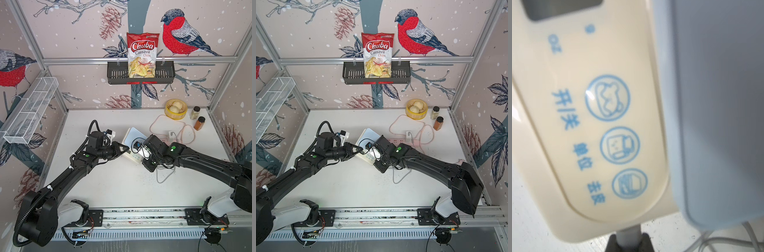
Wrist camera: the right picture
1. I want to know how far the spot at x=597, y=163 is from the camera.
6.2 centimetres
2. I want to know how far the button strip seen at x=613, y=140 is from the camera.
6.1 centimetres
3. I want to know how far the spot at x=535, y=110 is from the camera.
5.5 centimetres
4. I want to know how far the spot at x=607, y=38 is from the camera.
5.3 centimetres
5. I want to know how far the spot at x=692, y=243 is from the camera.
21.3 centimetres
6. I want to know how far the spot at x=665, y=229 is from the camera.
21.4 centimetres
